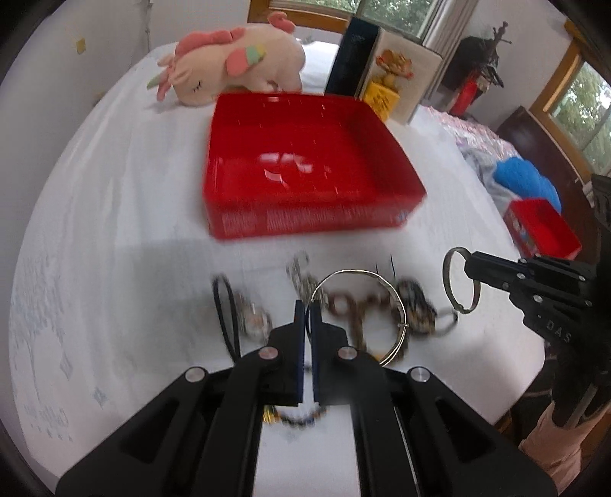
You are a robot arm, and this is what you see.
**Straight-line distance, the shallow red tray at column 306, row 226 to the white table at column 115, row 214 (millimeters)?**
255 mm.

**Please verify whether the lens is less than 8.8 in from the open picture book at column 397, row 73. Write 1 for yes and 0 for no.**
0

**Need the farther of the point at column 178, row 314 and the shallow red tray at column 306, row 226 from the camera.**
The shallow red tray at column 306, row 226.

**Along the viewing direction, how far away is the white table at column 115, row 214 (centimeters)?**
23.3 cm.

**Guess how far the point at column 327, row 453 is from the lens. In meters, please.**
0.164 m.

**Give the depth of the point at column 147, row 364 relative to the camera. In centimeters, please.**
17.2 cm.

